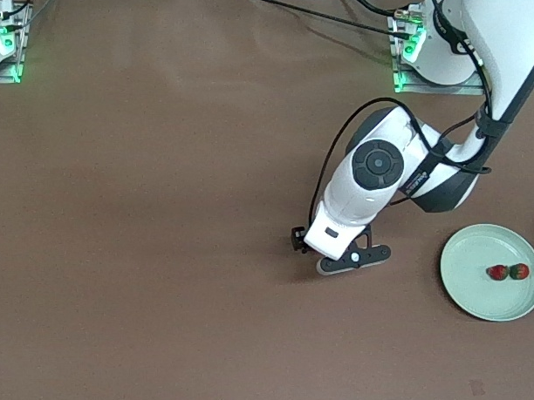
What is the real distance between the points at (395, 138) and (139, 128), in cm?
60.9
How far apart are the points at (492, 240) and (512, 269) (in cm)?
7.0
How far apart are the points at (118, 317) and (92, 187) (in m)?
0.28
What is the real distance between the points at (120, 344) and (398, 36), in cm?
91.7
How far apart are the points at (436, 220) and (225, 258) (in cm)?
43.1
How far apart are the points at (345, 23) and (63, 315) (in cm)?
90.7
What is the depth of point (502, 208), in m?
1.15
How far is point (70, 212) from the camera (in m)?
1.15
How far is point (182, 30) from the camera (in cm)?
128.6
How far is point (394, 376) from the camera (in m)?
1.05
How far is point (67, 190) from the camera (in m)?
1.17
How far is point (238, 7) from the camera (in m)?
1.29
